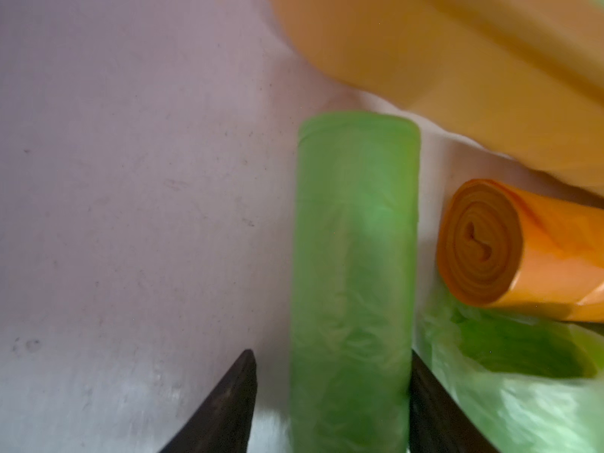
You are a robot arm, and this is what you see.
For the spot at (277, 157) and the spot at (386, 428), which is farther from the camera?
the spot at (277, 157)

For this image, determine the depth of the spot at (244, 30). A rough figure will do.
10 centimetres

depth of the spot at (74, 18)
A rough figure will do.
9 centimetres

Is the spot at (172, 208) more distant from the camera than 4 centimetres? Return a boolean.
true

Tell me the distance from the camera to the spot at (33, 310). A rough figure will do.
9 centimetres

I want to know how far the spot at (65, 202) is from the camera. A rough figure will do.
9 centimetres

